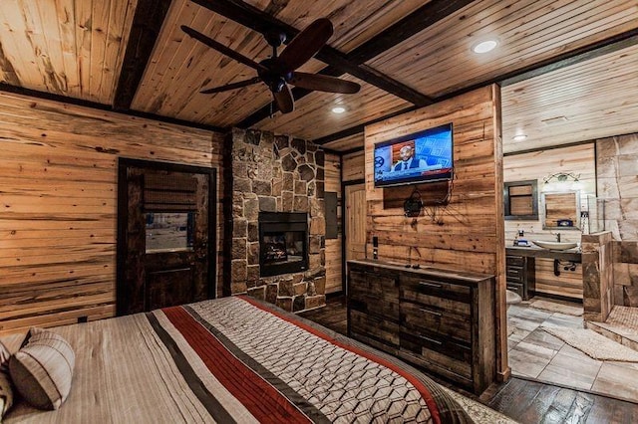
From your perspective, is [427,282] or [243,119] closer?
[427,282]

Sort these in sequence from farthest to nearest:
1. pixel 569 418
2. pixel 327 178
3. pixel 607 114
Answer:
pixel 327 178
pixel 607 114
pixel 569 418

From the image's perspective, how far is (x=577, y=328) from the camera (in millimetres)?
3869

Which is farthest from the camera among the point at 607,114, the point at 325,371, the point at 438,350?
the point at 607,114

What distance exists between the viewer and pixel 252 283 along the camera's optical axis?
420 centimetres

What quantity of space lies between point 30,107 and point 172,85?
1.54 m

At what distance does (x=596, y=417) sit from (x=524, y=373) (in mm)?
643

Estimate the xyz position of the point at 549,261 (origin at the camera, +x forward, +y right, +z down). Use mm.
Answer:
(5348, 4191, 896)

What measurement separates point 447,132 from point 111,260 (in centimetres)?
400

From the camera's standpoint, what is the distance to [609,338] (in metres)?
3.55

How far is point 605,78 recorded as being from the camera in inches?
111

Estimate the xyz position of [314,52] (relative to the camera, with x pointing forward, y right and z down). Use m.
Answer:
(1.71, -0.03, -0.93)

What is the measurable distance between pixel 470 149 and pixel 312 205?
2631mm

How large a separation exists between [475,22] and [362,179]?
3.53 meters

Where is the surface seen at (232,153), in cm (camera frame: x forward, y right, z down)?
(411, -120, -81)

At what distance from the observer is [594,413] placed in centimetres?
221

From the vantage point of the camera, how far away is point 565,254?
14.8 feet

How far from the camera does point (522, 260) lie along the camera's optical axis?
5281 mm

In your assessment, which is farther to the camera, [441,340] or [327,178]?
[327,178]

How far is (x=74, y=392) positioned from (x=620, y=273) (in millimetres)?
6870

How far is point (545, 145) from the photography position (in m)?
5.29

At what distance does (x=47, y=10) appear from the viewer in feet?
6.29

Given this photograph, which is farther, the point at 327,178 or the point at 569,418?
the point at 327,178
